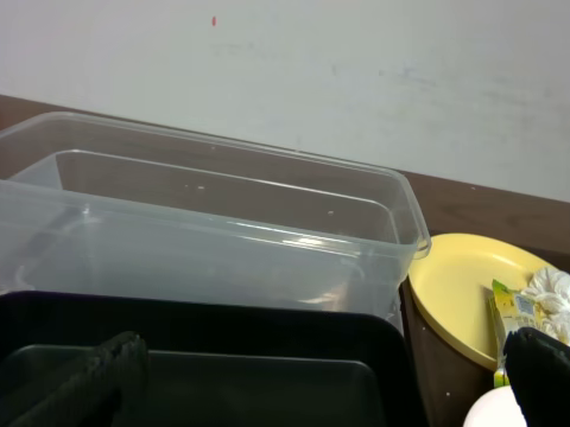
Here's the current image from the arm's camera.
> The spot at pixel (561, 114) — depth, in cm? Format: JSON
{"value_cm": 52.0}
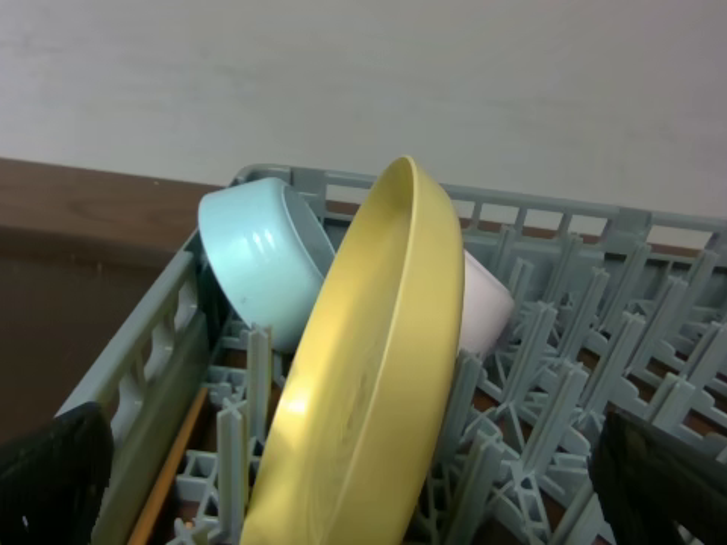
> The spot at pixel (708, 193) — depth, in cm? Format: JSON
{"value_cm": 59.8}
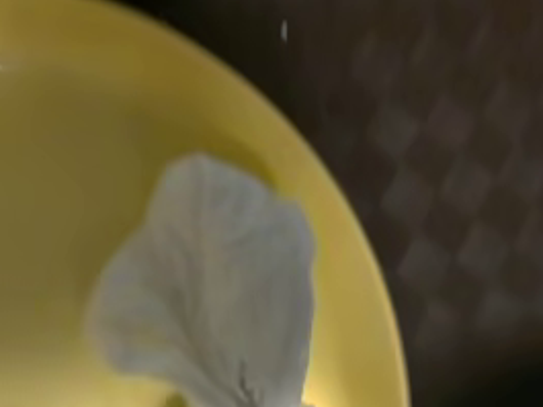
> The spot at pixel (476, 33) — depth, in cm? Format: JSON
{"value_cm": 19.3}
